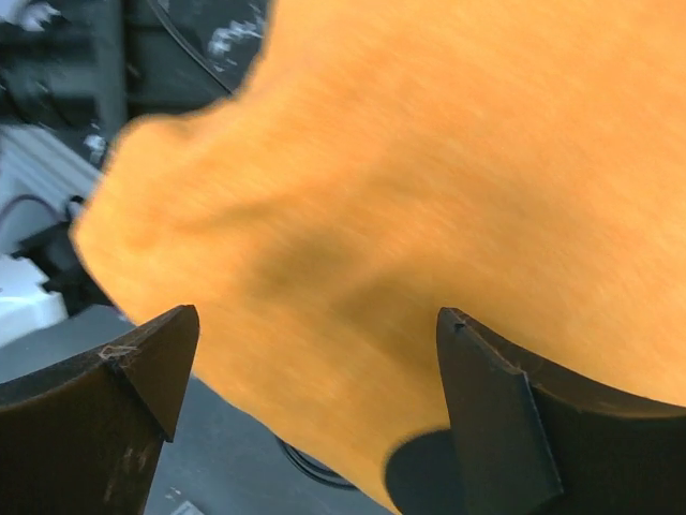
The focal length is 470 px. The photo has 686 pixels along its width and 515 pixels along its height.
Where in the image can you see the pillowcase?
(483, 161)

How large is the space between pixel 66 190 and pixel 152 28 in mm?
456

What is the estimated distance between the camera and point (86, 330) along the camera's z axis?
665 mm

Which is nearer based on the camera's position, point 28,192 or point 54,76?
point 54,76

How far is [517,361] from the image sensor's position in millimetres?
96

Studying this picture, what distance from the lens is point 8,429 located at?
62 millimetres

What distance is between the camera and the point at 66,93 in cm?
26.0

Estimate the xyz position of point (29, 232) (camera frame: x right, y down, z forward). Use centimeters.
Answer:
(-45.4, -3.6, 66.3)

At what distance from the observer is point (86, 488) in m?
0.082

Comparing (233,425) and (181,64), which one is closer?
(181,64)

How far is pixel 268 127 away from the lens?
0.177 m

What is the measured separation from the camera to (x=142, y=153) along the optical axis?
0.642 feet

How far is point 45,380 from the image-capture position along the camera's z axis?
8.5cm

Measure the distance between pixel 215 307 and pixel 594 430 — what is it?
170 mm

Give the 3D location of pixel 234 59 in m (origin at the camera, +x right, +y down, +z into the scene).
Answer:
(-0.107, -0.195, 0.458)

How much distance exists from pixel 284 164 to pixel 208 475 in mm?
576

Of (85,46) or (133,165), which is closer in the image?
(133,165)

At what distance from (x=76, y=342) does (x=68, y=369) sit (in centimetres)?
69.0
